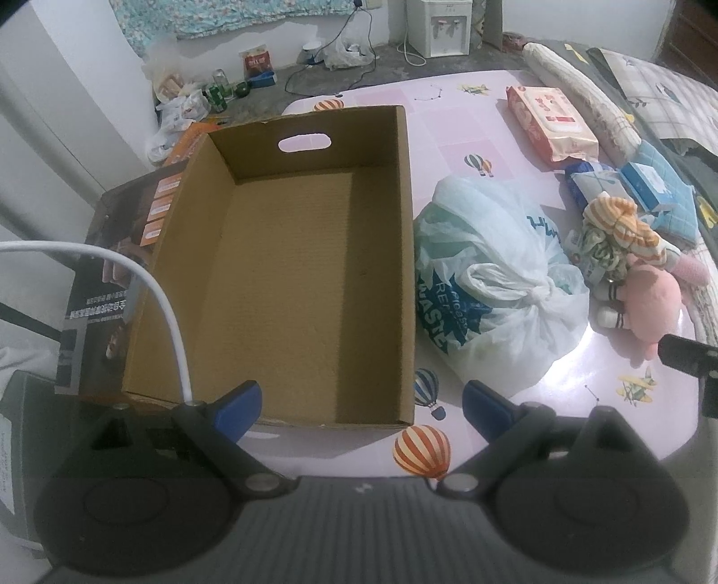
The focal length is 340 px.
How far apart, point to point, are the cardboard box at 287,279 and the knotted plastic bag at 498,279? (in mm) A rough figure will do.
roughly 254 mm

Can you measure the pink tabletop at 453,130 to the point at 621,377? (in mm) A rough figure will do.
roughly 456 mm

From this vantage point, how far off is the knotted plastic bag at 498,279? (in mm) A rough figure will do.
roughly 288 mm

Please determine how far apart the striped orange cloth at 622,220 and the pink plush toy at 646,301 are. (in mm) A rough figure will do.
roughly 106 mm

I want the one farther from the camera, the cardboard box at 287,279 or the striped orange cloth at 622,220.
the cardboard box

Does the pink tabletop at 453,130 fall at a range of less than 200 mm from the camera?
nope

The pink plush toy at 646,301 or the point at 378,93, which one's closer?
the pink plush toy at 646,301

